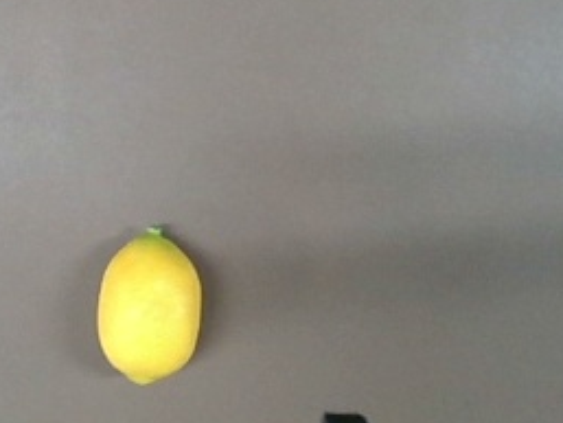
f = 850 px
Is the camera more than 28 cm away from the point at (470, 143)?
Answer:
yes
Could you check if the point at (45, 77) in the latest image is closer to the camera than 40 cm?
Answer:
no
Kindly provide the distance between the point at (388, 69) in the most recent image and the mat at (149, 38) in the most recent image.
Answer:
15.5 cm
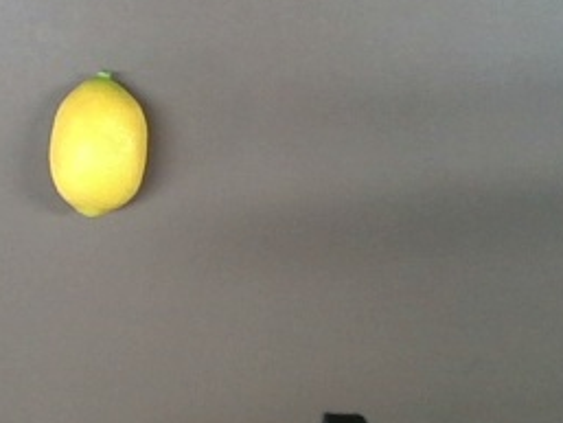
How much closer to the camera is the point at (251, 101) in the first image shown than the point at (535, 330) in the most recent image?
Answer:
8.7 cm
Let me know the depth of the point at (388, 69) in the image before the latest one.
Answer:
56.1 cm
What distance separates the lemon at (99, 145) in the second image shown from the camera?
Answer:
50.9 cm
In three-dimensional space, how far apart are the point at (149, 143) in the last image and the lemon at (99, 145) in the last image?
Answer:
6.8 cm
